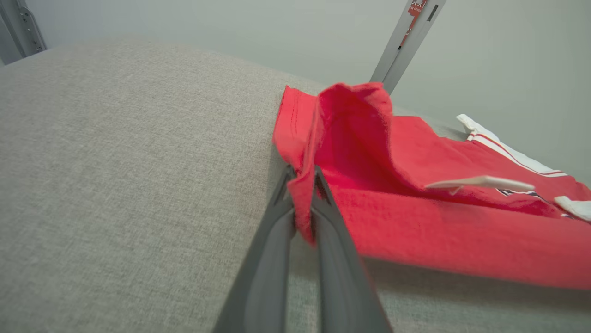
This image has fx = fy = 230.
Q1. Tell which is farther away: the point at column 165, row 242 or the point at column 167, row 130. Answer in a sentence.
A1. As for the point at column 165, row 242 and the point at column 167, row 130, the farther away is the point at column 167, row 130.

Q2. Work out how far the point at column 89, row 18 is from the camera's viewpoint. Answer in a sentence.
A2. The point at column 89, row 18 lies at roughly 56.0cm from the camera.

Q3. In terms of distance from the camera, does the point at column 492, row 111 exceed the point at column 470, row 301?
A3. yes

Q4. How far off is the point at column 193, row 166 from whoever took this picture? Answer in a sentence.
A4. The camera's distance to the point at column 193, row 166 comes out to 16.6cm.

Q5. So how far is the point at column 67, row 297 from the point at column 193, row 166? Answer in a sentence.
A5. Measured point to point, the point at column 67, row 297 and the point at column 193, row 166 are 9.6cm apart.

